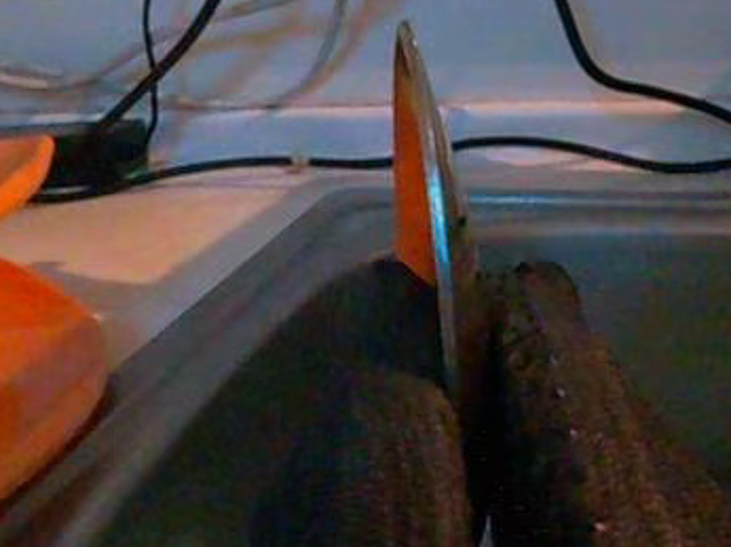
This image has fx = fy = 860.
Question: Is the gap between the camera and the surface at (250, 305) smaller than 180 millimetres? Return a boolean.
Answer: False

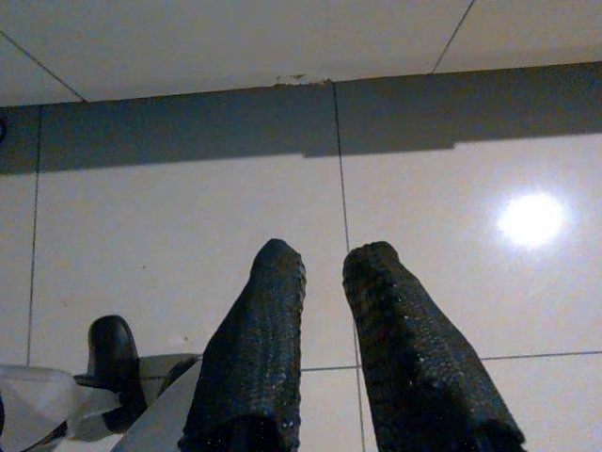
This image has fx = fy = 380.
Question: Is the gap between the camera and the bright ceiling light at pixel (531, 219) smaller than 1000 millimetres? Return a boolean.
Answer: True

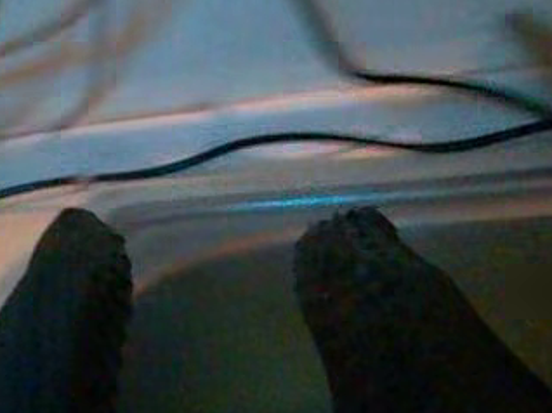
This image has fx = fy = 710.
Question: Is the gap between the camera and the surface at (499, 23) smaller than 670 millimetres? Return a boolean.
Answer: True

